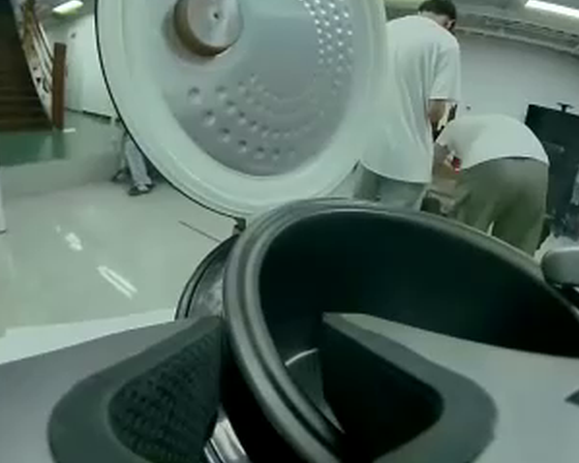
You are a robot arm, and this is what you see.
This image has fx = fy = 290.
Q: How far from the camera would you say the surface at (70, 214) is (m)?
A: It's about 1.95m away.
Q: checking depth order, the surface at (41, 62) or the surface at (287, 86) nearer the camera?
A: Closer: the surface at (287, 86)
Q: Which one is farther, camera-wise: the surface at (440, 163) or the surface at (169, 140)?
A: The surface at (440, 163) sits farther back.
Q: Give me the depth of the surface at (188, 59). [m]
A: Roughly 0.14m.
